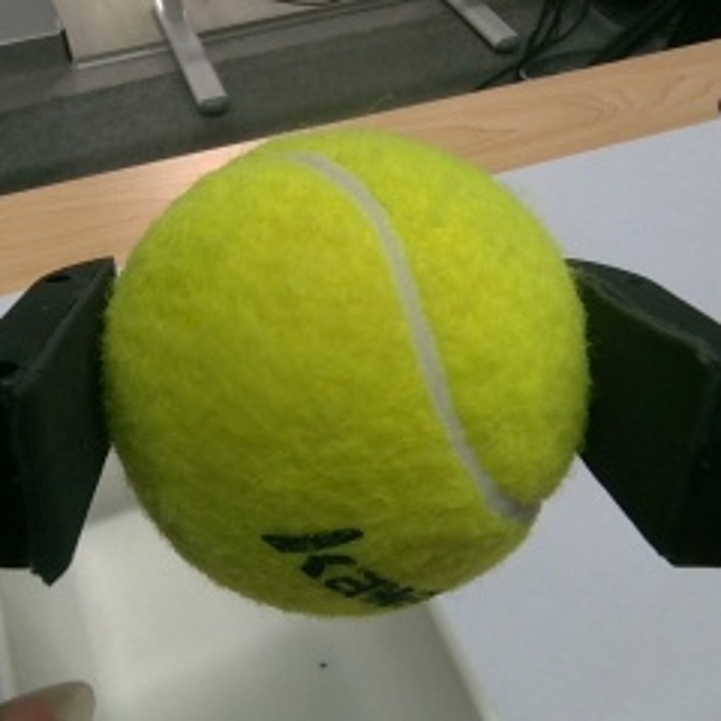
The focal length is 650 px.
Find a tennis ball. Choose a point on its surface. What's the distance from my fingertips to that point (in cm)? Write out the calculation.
Where the fingertips would meet: at (323, 332), depth ≈ 10.8 cm
Tennis ball: at (343, 334), depth ≈ 5.9 cm
Ahead = object depth − fingertip depth = 5.9 − 10.8 = -4.9 cm
Right of the fingertips ≈ 0.0 cm
Down from the fingertips ≈ 0.2 cm
Total distance = √(ahead² + right² + down²) = √((-4.9)² + 0.0² + 0.2²) = 4.9 cm
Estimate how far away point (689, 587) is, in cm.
24.6
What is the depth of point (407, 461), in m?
0.060
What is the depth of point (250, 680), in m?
0.224
